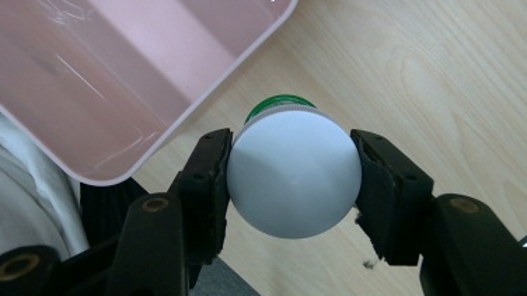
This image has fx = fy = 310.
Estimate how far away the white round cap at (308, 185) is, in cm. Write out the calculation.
Actual size ≈ 3.9 cm
Edges: (240, 132), (346, 214)
Size in the image = √((346 − 240)² + (214 − 132)²) = 134 px
Distance from the camera = focal length × actual size / size in the image = 310 × 3.9 / 134 = 9.0 cm
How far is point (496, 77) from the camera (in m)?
0.267
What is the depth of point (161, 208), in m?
0.067
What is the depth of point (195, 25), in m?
0.262
